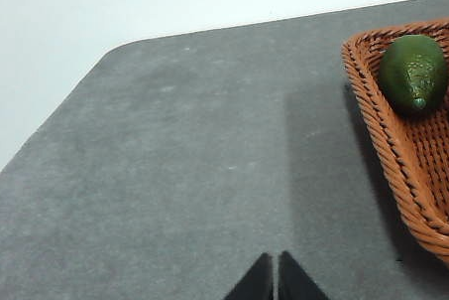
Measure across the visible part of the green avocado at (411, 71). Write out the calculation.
Real span ≈ 7.2 cm
Edges: (400, 36), (426, 115)
Apparent span = √((426 − 400)² + (115 − 36)²) = 83 px
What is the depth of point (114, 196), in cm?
36.4
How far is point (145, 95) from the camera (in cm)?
52.8
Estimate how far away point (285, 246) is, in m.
0.290
